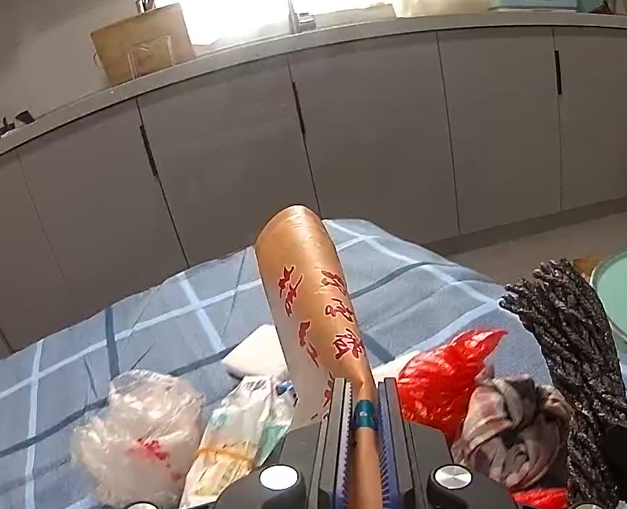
Input: how far between the point at (444, 73) and the point at (295, 95)
Answer in mm. Tell me briefly.
Output: 430mm or so.
Input: Distance of the point at (182, 284) from the lens in mm? Tell me briefly.
Output: Depth: 522mm.
Input: Can you tell me whether the point at (487, 379) or the point at (444, 73) is closer to the camera? Tell me briefly.
Output: Looks like the point at (487, 379).
Input: From the camera, how far is the point at (541, 276) in mm? Answer in a sentence.
Output: The depth is 185mm.
Input: does the point at (598, 437) exceed 200mm in distance from the camera
Output: No.
Input: Need depth of the point at (125, 181) from the camera. Answer in mm. Answer in a sentence.
Output: The depth is 1194mm.
Input: i need the depth for the point at (295, 95)
Answer in mm. Tell me briefly.
Output: Roughly 1156mm.
Input: What's the straight distance from the point at (541, 276) over to the point at (598, 437) in mm? Tell me briefly.
Output: Roughly 79mm in a straight line.
